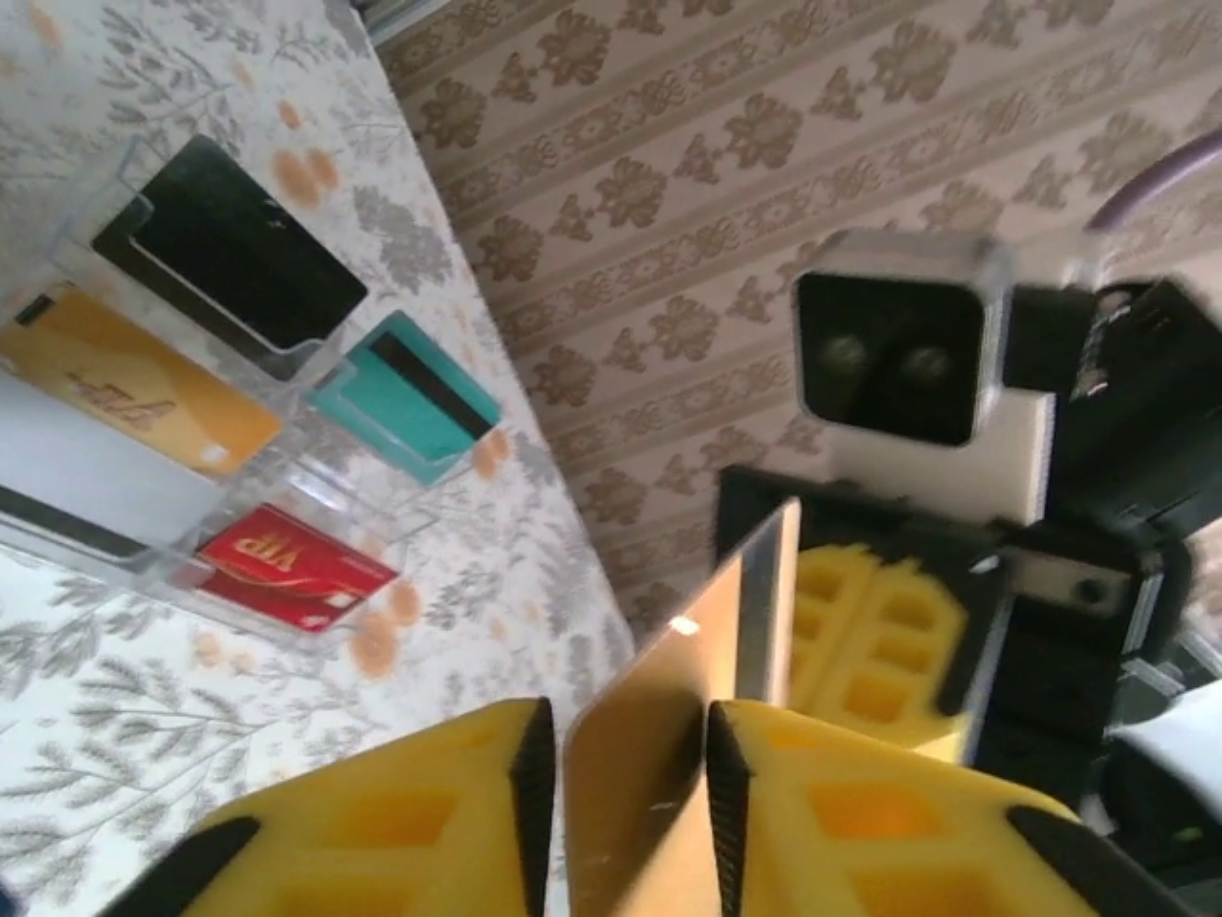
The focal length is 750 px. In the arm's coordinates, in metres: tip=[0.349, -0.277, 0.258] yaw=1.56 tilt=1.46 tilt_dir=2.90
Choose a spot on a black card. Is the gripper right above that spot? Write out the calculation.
Black card: at (231, 245)
Where the gripper would land: (631, 732)
Gap right in the picture ≈ -0.040 m
Gap up in the picture ≈ 0.208 m
Picture right, in the arm's axes = (cos(yaw), sin(yaw)) = (cos(1.56), sin(1.56)) = (0.011, 1.000)
Picture up, in the arm's axes = (-sin(yaw), cos(yaw)) = (-1.000, 0.011)
Move = gap right × picture right + gap up × picture up = -0.040 × (0.011, 1.000) + 0.208 × (-1.000, 0.011) = (-0.208, -0.038) m
New position = tip + move = (0.349, -0.277) + (-0.208, -0.038) = (0.141, -0.315) m
Distance to move = √((-0.208)² + (-0.038)²) = 0.211 m
Lined up (within 0.02 m)? 0.211 ≥ 0.02, so no
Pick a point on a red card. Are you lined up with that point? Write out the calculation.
Red card: at (298, 575)
Where the gripper would land: (631, 732)
Gap right in the picture ≈ 0.084 m (as if seen from straight overhead; perspective puts the point's pixel left of the landing spot)
Gap up in the picture ≈ 0.173 m
Picture right, in the arm's axes = (cos(yaw), sin(yaw)) = (cos(1.56), sin(1.56)) = (0.011, 1.000)
Picture up, in the arm's axes = (-sin(yaw), cos(yaw)) = (-1.000, 0.011)
Move = gap right × picture right + gap up × picture up = 0.084 × (0.011, 1.000) + 0.173 × (-1.000, 0.011) = (-0.172, 0.086) m
New position = tip + move = (0.349, -0.277) + (-0.172, 0.086) = (0.177, -0.191) m
Distance to move = √((-0.172)² + 0.086²) = 0.192 m
Lined up (within 0.02 m)? 0.192 ≥ 0.02, so no
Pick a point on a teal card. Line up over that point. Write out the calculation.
Teal card: at (403, 405)
Where the gripper would land: (631, 732)
Gap right in the picture ≈ 0.059 m (as if seen from straight overhead; perspective puts the point's pixel left of the landing spot)
Gap up in the picture ≈ 0.233 m
Picture right, in the arm's axes = (cos(yaw), sin(yaw)) = (cos(1.56), sin(1.56)) = (0.011, 1.000)
Picture up, in the arm's axes = (-sin(yaw), cos(yaw)) = (-1.000, 0.011)
Move = gap right × picture right + gap up × picture up = 0.059 × (0.011, 1.000) + 0.233 × (-1.000, 0.011) = (-0.232, 0.062) m
New position = tip + move = (0.349, -0.277) + (-0.232, 0.062) = (0.117, -0.215) m
Distance to move = √((-0.232)² + 0.062²) = 0.240 m
Lined up already (within 0.02 m)? 0.240 ≥ 0.02, so no
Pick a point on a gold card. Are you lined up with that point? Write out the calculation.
Gold card: at (125, 375)
Where the gripper would land: (631, 732)
Gap right in the picture ≈ -0.031 m
Gap up in the picture ≈ 0.162 m
Picture right, in the arm's axes = (cos(yaw), sin(yaw)) = (cos(1.56), sin(1.56)) = (0.011, 1.000)
Picture up, in the arm's axes = (-sin(yaw), cos(yaw)) = (-1.000, 0.011)
Move = gap right × picture right + gap up × picture up = -0.031 × (0.011, 1.000) + 0.162 × (-1.000, 0.011) = (-0.162, -0.029) m
New position = tip + move = (0.349, -0.277) + (-0.162, -0.029) = (0.187, -0.306) m
Distance to move = √((-0.162)² + (-0.029)²) = 0.165 m
Lined up (within 0.02 m)? 0.165 ≥ 0.02, so no
